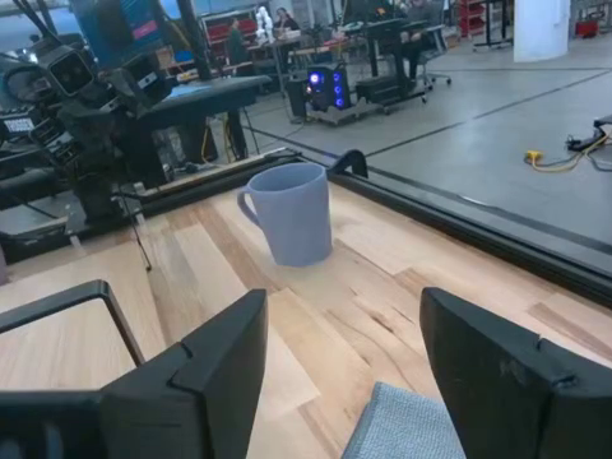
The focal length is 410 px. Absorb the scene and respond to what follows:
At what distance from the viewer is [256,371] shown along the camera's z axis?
0.303ft

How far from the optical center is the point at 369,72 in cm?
506.2

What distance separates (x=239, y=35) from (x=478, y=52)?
3.700 meters

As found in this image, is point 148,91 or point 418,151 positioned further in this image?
point 418,151

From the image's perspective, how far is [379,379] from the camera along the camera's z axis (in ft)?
1.025

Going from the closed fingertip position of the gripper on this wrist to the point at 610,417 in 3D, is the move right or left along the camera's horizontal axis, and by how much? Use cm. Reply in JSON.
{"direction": "right", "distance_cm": 2.5}

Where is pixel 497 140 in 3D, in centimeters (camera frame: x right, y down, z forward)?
(164.1, -75.8, 353.7)

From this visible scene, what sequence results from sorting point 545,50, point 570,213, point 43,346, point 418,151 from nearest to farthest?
point 43,346
point 570,213
point 418,151
point 545,50

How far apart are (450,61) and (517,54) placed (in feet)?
2.925

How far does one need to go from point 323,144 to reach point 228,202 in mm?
3732

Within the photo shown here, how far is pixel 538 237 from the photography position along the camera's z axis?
2137mm

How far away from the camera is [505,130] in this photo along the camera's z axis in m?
3.735

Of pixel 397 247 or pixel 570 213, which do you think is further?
pixel 570 213

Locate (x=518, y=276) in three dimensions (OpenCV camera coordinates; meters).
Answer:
(0.201, 0.044, 0.391)

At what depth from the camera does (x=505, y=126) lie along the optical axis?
12.610ft

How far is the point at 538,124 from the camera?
12.260ft

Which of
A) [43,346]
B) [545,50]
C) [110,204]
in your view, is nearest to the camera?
[43,346]

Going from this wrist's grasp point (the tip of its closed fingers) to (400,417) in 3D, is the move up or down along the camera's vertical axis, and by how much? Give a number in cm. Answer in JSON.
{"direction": "down", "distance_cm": 9.6}

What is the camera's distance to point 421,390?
11.65 inches

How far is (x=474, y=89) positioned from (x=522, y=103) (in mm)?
819

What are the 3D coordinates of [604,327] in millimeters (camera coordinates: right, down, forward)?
(231, 75, 317)

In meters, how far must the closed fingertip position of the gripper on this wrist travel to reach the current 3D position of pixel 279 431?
0.217

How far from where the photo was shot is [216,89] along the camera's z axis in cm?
113.2

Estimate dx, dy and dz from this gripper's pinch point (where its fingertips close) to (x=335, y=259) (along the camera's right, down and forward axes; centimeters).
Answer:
(2.4, 1.6, 37.1)

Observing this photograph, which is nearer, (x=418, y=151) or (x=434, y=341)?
(x=434, y=341)

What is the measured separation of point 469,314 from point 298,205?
1.178 feet

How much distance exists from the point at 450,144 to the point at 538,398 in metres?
3.896
